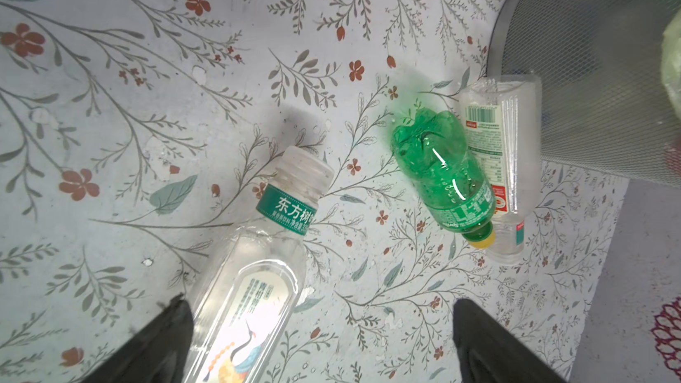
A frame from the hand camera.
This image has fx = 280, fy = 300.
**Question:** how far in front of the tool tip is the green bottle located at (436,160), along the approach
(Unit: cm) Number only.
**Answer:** 13.8

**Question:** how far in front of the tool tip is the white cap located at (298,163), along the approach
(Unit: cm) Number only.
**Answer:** 10.3

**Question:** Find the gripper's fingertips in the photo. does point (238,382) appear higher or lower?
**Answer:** lower

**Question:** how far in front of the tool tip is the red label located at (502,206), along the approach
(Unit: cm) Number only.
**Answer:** 17.1

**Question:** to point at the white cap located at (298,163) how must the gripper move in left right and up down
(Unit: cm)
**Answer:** left by 1.7, up by 0.1

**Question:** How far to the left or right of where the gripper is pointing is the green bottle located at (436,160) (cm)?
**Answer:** right by 9.2

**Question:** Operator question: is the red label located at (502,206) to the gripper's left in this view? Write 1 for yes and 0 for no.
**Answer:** 0

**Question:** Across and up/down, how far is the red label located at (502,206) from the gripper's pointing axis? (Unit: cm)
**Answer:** right by 18.5, down by 8.3

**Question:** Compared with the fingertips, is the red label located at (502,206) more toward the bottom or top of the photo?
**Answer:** top

